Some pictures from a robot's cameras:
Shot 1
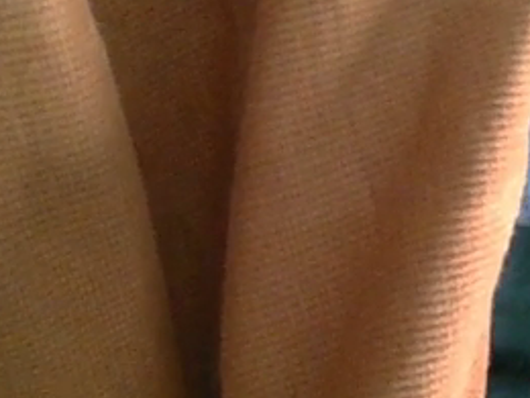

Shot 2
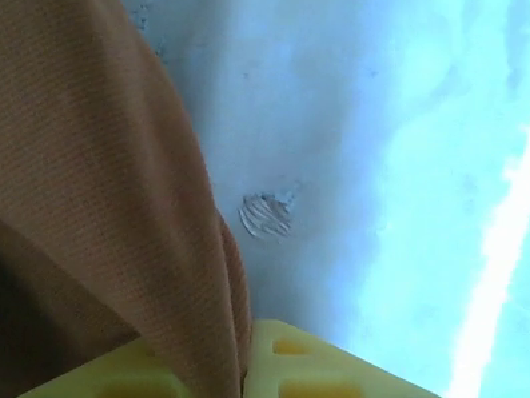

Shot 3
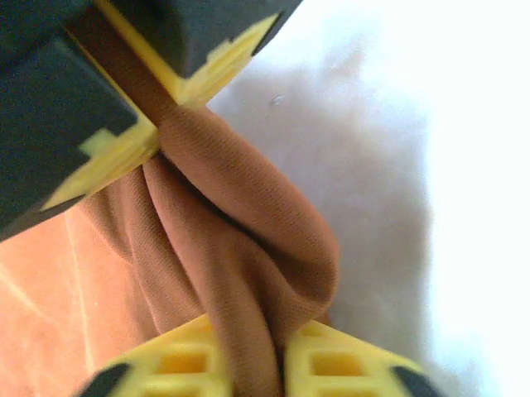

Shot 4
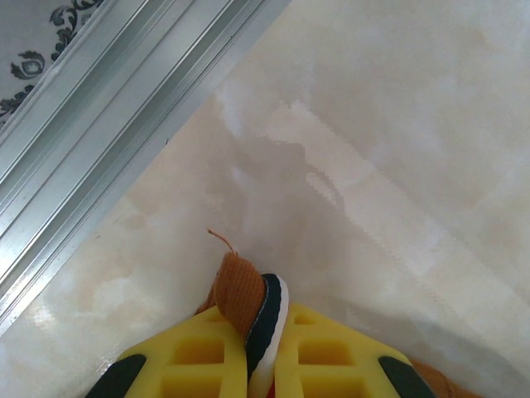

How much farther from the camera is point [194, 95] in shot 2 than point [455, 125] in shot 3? 1.2 inches
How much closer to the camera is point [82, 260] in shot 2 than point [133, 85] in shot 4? 1.2 inches
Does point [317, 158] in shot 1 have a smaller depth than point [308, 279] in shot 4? yes
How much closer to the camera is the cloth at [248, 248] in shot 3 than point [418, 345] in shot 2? 2.0 inches
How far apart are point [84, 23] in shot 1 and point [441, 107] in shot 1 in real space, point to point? 1.3 inches
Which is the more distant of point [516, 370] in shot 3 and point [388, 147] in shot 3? point [388, 147] in shot 3
